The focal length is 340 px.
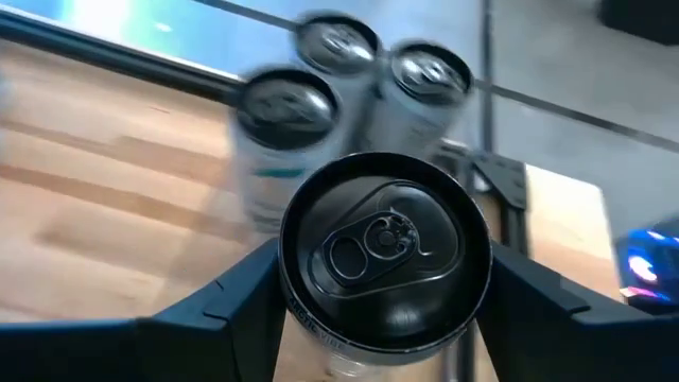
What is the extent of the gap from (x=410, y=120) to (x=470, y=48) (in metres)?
2.084

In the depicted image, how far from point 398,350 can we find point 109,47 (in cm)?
41.6

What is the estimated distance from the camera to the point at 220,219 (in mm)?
300

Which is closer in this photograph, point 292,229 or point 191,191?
point 292,229

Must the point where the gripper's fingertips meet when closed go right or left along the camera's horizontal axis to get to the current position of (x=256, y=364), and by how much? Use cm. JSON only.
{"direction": "left", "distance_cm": 3.1}

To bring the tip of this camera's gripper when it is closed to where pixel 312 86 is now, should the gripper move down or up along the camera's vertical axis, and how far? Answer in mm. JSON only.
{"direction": "up", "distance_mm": 73}

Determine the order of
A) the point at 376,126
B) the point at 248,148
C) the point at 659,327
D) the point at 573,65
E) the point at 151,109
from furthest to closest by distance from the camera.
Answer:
1. the point at 573,65
2. the point at 151,109
3. the point at 376,126
4. the point at 248,148
5. the point at 659,327

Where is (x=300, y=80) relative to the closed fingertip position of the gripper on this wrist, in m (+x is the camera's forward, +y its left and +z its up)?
(0.071, 0.034, 0.076)

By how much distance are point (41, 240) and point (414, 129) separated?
29.2cm

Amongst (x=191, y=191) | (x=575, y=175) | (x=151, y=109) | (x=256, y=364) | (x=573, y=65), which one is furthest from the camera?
(x=573, y=65)

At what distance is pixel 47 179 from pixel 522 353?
14.27 inches

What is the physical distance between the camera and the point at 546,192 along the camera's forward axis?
38.5 cm

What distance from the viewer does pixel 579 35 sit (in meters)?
2.355

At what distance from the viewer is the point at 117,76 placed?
35.2cm

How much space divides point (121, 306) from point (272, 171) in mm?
172

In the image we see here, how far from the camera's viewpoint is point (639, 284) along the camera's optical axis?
121.7 cm

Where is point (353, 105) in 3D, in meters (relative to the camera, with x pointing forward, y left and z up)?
(0.207, -0.005, 0.051)

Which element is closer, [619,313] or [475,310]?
[619,313]

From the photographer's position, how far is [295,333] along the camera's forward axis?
0.870 feet

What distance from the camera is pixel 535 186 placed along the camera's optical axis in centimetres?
38.5

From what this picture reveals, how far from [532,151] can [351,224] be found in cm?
184.7

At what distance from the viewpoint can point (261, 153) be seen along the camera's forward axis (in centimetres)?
17.3

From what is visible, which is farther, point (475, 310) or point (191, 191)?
point (191, 191)

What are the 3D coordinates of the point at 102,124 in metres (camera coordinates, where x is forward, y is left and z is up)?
(0.322, 0.231, 0.063)

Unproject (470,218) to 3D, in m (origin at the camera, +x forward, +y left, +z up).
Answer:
(0.091, -0.033, -0.007)

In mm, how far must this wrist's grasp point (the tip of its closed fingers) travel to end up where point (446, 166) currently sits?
278

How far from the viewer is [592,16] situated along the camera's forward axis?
2.534m
